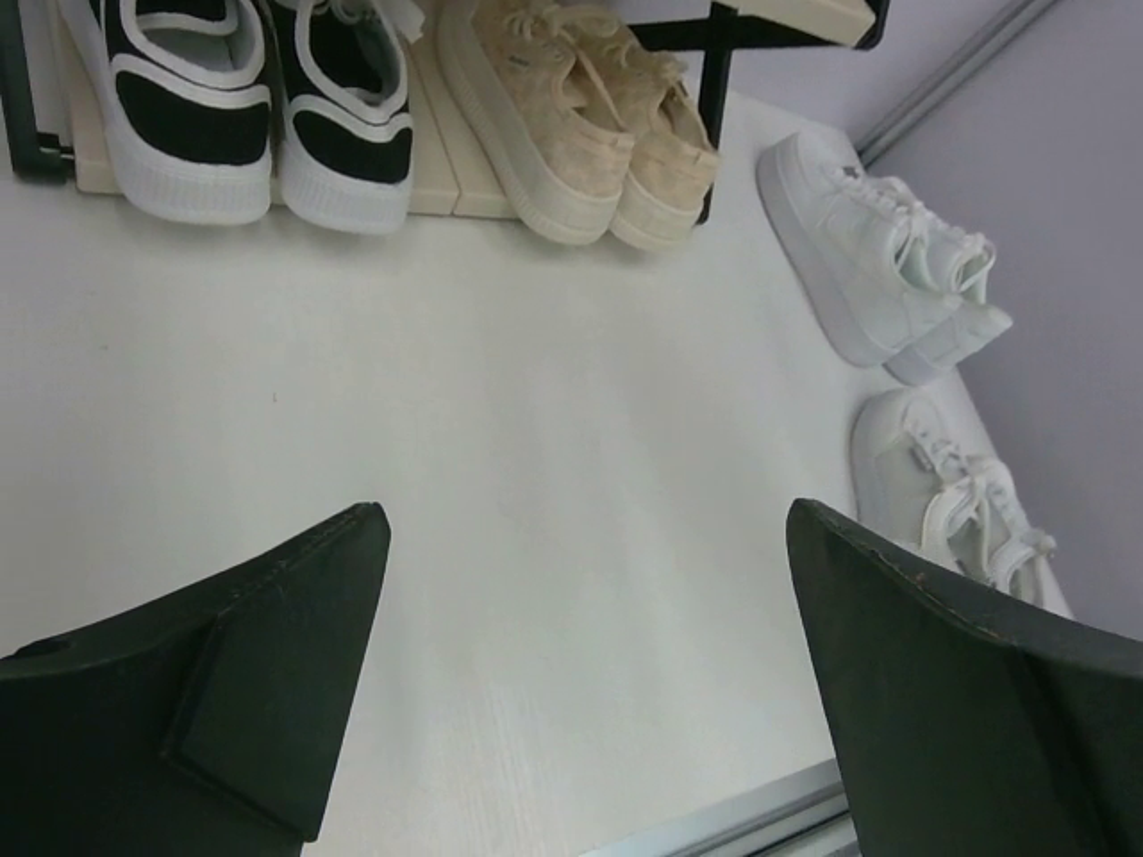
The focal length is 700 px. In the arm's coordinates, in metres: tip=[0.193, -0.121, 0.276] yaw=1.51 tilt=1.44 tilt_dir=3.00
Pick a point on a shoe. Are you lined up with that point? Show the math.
Shoe: at (529, 93)
Spot straight below the gripper: (323, 707)
Offset right in the image ≈ 0.040 m
Offset up in the image ≈ 0.390 m
Image right, in the arm's axes = (cos(yaw), sin(yaw)) = (cos(1.51), sin(1.51)) = (0.061, 0.998)
Image up, in the arm's axes = (-sin(yaw), cos(yaw)) = (-0.998, 0.061)
Move = offset right * image right + offset up * image up = 0.040 * (0.061, 0.998) + 0.390 * (-0.998, 0.061) = (-0.387, 0.064) m
Goal = tip + move = (0.193, -0.121) + (-0.387, 0.064) = (-0.194, -0.057) m
Distance to move = sqrt((-0.387)^2 + 0.064^2) = 0.392 m
Lined up (within 0.02 m)? 0.392 >= 0.02, so no
